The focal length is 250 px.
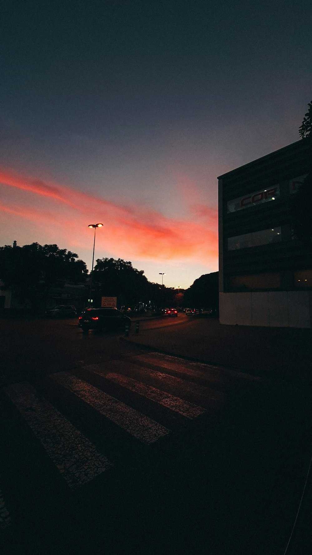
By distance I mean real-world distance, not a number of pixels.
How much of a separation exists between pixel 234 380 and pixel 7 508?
5.81 metres

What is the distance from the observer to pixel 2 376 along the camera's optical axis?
22.2 ft

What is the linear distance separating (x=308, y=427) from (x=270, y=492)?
2.06 m

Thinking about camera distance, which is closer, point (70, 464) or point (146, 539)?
point (146, 539)

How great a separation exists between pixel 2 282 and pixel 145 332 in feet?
104

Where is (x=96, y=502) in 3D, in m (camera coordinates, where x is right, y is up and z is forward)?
(-0.59, -2.22, 2.45)

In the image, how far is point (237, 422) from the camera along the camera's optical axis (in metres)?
4.29

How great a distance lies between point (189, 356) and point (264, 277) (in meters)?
19.9

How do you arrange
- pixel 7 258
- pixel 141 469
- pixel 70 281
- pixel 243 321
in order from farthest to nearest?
pixel 70 281 > pixel 7 258 > pixel 243 321 > pixel 141 469

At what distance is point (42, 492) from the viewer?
258 centimetres

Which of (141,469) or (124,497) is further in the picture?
(141,469)

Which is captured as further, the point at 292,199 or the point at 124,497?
the point at 292,199

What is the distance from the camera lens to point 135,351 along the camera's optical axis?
11141mm

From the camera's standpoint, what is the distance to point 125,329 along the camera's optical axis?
49.4 feet

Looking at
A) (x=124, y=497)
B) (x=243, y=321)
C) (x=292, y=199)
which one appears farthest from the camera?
(x=243, y=321)

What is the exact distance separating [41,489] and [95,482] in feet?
1.79

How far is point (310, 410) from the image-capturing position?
15.9ft

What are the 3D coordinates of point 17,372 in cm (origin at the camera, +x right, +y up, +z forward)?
(-401, -275, 721)

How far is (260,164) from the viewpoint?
2762 centimetres

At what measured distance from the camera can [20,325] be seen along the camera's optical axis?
21938 mm

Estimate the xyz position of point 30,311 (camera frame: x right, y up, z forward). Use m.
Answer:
(-20.94, -5.65, 41.38)

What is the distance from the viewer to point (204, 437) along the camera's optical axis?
375cm

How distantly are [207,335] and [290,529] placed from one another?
51.3 ft
